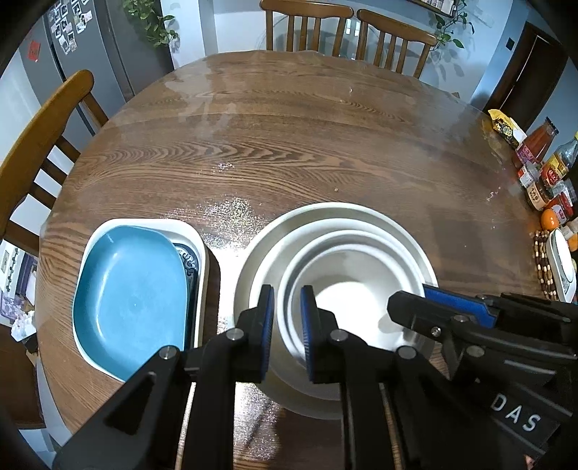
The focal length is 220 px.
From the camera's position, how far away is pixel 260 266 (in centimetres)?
11.2

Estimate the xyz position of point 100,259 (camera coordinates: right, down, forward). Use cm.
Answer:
(-17.0, 2.0, 14.7)

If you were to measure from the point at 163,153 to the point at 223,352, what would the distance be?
253mm

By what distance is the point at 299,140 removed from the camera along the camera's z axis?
0.240m

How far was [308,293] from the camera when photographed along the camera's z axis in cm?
10.4

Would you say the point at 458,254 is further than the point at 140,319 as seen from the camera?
Yes

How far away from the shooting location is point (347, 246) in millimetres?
117

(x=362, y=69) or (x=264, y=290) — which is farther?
(x=362, y=69)

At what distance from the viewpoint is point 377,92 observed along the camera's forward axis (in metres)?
0.317

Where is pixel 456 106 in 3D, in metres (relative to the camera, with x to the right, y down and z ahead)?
(0.411, -0.321, 0.356)

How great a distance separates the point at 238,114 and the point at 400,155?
0.218 meters

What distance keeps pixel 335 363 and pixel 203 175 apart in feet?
0.689

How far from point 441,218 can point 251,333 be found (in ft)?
0.755

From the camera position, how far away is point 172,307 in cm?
14.2

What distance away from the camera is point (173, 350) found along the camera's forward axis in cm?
6.5

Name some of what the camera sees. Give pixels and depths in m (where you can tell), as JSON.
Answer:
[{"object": "wooden table", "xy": [289, 145], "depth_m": 0.236}, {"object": "patterned plate", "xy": [190, 258], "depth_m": 0.159}, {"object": "blue plate", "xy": [129, 296], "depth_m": 0.145}, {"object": "wide white bowl", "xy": [336, 209]}, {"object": "white tray", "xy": [152, 221], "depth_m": 0.161}, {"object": "inner white bowl", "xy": [347, 289], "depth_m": 0.131}]

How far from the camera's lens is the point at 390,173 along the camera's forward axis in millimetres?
226

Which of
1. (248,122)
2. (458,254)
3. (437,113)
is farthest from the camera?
(437,113)
